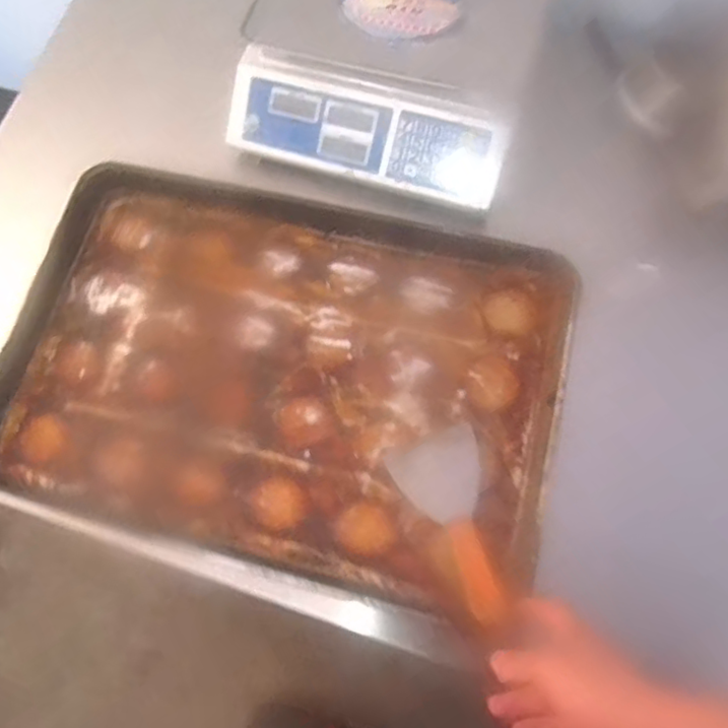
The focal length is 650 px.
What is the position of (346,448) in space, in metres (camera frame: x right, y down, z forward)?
(-0.020, 0.091, 0.715)

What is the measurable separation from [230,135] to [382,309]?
0.291 m

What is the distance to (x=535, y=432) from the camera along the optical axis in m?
0.713

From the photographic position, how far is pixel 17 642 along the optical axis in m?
1.475

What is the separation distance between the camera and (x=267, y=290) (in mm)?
765

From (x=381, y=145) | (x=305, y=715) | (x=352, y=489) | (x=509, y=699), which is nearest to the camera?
(x=509, y=699)

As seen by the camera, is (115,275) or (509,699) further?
(115,275)

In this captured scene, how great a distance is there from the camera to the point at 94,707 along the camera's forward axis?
4.705ft

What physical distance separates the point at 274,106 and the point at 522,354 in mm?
418

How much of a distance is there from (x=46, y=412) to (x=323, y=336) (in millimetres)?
334

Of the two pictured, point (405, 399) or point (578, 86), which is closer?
point (405, 399)

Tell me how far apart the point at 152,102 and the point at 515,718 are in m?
0.847

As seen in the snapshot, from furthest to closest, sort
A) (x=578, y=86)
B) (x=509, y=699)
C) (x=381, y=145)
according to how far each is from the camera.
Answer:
1. (x=578, y=86)
2. (x=381, y=145)
3. (x=509, y=699)

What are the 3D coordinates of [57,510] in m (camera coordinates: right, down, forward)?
(-0.337, 0.160, 0.704)

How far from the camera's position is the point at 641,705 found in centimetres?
45.1

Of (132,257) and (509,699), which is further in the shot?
(132,257)

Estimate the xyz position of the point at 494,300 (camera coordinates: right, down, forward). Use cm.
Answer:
(15.3, -7.6, 76.9)

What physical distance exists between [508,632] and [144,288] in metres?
0.547

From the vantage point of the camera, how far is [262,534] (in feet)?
2.257

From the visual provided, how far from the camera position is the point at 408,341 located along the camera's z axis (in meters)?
0.747

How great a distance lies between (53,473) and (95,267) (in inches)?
10.09

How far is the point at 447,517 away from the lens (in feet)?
2.185

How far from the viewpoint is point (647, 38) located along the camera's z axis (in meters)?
0.907
